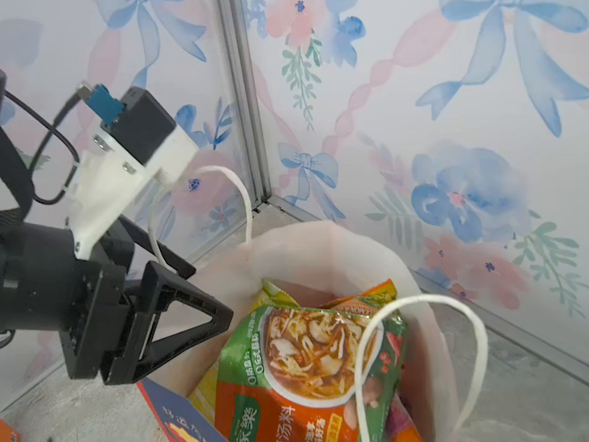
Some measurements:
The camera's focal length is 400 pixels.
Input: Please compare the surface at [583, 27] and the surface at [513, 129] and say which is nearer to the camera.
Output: the surface at [583, 27]
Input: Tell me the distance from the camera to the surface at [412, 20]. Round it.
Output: 19 inches
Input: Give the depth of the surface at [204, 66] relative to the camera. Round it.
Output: 26 inches
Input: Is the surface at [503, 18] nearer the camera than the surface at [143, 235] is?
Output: no
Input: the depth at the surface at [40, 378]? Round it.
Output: 22 inches
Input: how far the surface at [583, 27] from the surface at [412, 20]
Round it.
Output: 6 inches
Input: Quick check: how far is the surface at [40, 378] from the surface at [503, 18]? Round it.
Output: 29 inches
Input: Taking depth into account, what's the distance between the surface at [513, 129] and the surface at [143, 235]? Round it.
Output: 16 inches
